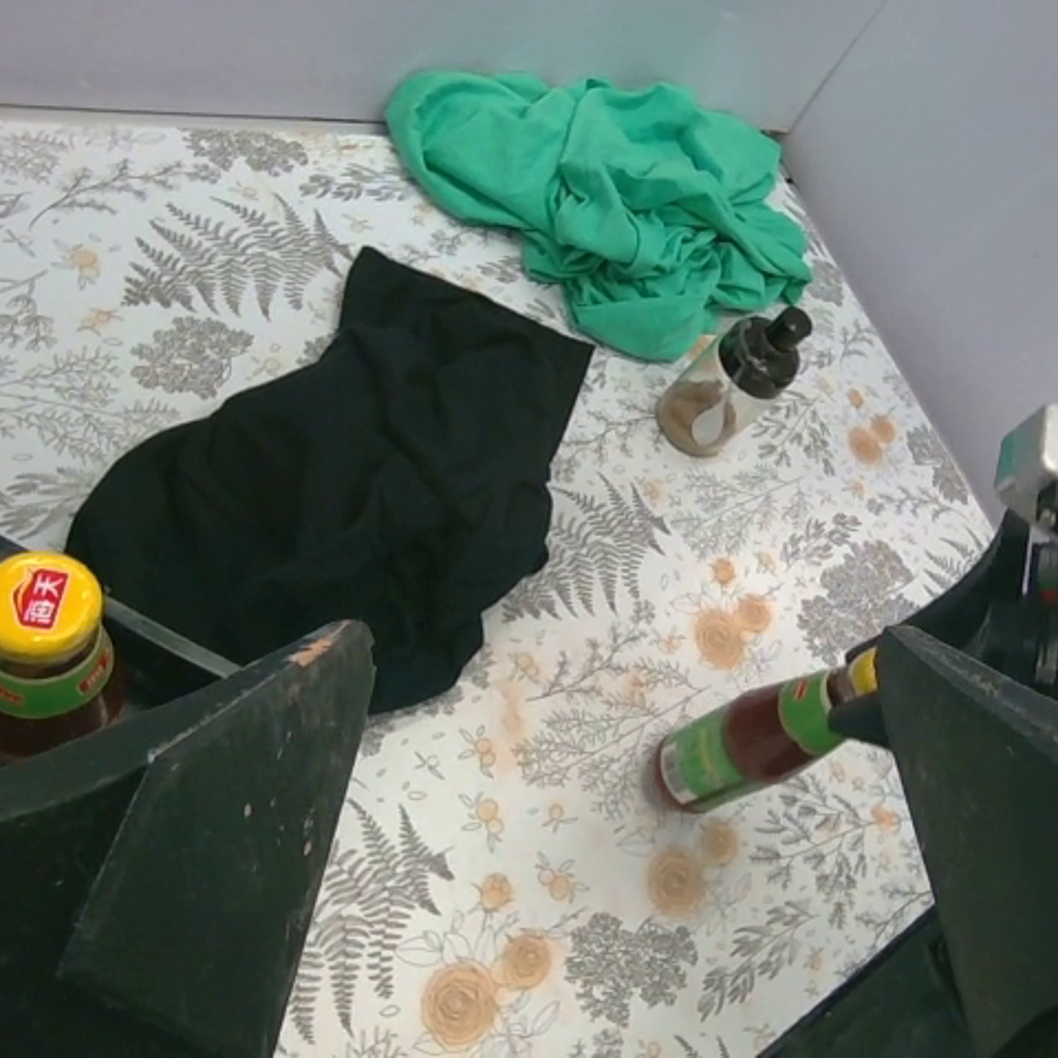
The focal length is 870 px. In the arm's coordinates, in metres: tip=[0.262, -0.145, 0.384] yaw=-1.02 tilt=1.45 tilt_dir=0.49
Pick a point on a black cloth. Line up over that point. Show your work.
Black cloth: pixel (366, 486)
Going straight down, the gripper lands at: (272, 911)
Offset right in the picture: about -0.008 m, after correcting for the viewing angle (in raw pixels, the point is right of the landing spot)
Offset up in the picture: about 0.203 m
Picture right, in the arm's axes = (cos(yaw), sin(yaw)) = (cos(-1.02), sin(-1.02)) = (0.523, -0.852)
Picture up, in the arm's axes = (-sin(yaw), cos(yaw)) = (0.852, 0.523)
Move = offset right * picture right + offset up * picture up = -0.008 * (0.523, -0.852) + 0.203 * (0.852, 0.523) = (0.169, 0.113) m
Goal = tip + move = (0.262, -0.145) + (0.169, 0.113) = (0.431, -0.032) m
Distance to move = sqrt(0.169^2 + 0.113^2) = 0.203 m
Lined up before the move (within 0.02 m)? 0.203 >= 0.02, so no
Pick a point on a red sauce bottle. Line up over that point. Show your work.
Red sauce bottle: pixel (763, 737)
Going straight down, the gripper lands at: (272, 911)
Offset right in the picture: about 0.206 m
Offset up in the picture: about 0.086 m
Picture right, in the arm's axes = (cos(yaw), sin(yaw)) = (cos(-1.02), sin(-1.02)) = (0.523, -0.852)
Picture up, in the arm's axes = (-sin(yaw), cos(yaw)) = (0.852, 0.523)
Move = offset right * picture right + offset up * picture up = 0.206 * (0.523, -0.852) + 0.086 * (0.852, 0.523) = (0.181, -0.131) m
Goal = tip + move = (0.262, -0.145) + (0.181, -0.131) = (0.443, -0.276) m
Distance to move = sqrt(0.181^2 + (-0.131)^2) = 0.223 m
Lined up before the move (within 0.02 m)? 0.223 >= 0.02, so no
